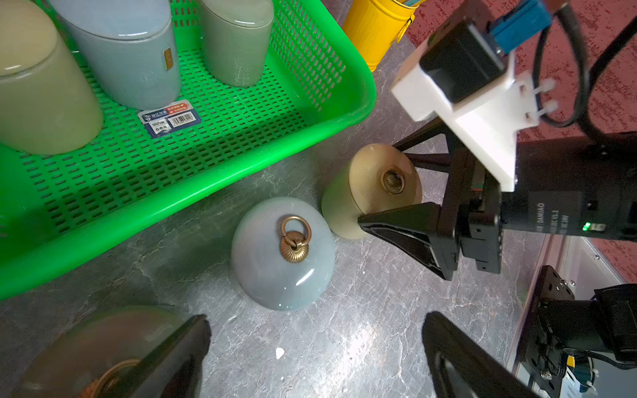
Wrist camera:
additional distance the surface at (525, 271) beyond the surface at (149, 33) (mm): 215
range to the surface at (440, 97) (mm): 114
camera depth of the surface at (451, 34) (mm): 98
